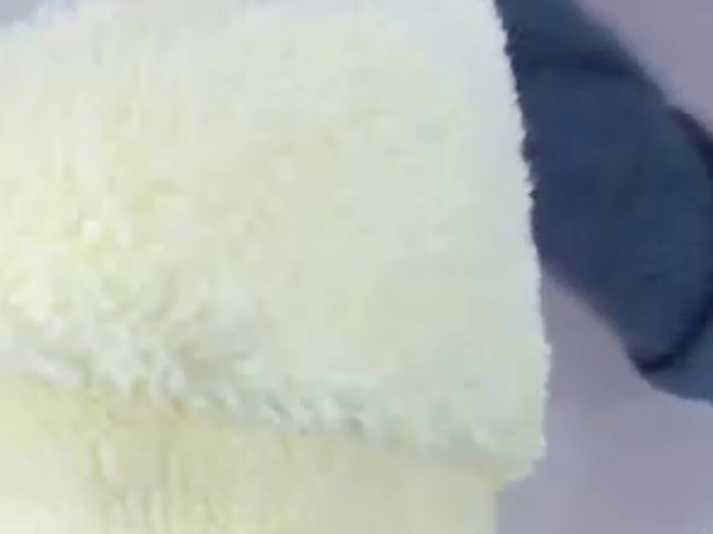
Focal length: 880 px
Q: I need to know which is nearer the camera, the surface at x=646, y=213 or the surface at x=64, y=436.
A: surface at x=64, y=436
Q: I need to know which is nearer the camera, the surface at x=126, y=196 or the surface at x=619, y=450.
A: surface at x=126, y=196
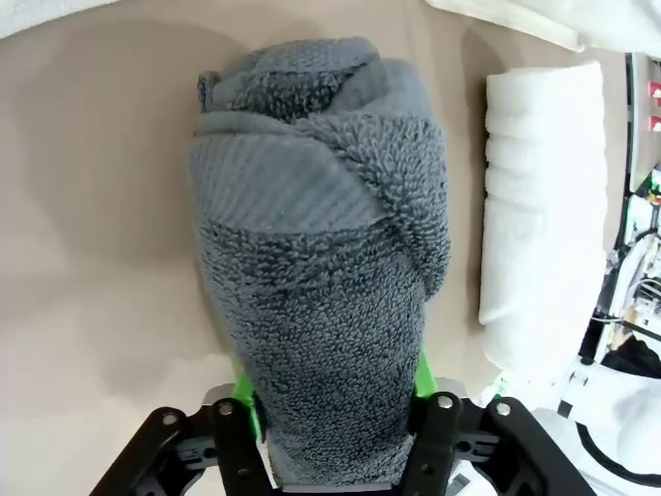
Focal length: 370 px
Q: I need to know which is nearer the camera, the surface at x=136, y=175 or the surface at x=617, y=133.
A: surface at x=136, y=175
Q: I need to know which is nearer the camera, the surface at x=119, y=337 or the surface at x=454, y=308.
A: surface at x=119, y=337
